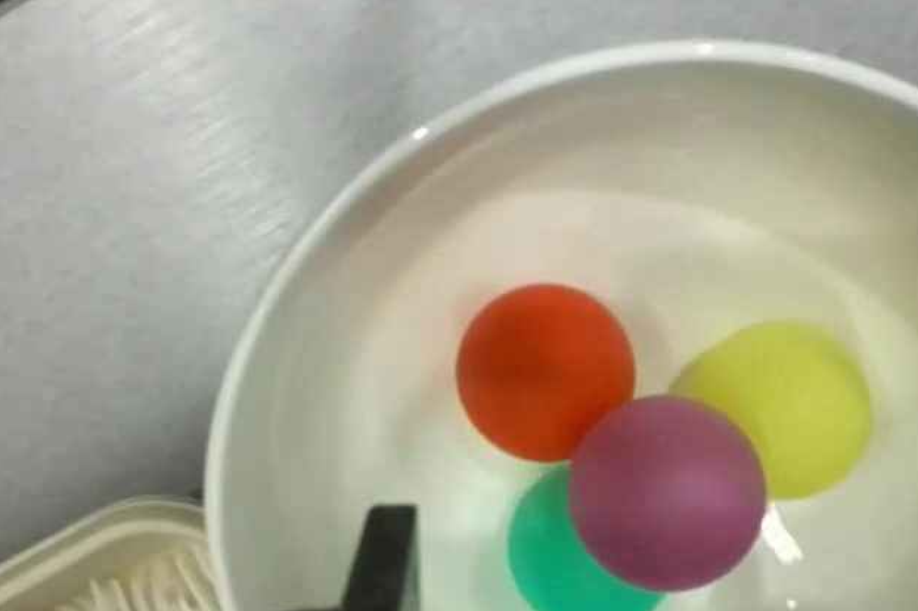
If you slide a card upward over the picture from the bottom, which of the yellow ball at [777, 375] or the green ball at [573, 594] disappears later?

the yellow ball

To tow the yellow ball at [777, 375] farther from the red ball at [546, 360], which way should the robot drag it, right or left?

right

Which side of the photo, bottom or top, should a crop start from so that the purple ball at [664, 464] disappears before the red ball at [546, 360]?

bottom

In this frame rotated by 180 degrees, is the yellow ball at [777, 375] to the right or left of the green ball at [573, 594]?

left

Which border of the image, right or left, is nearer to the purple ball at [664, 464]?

right

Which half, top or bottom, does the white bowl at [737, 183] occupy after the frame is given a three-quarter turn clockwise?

top

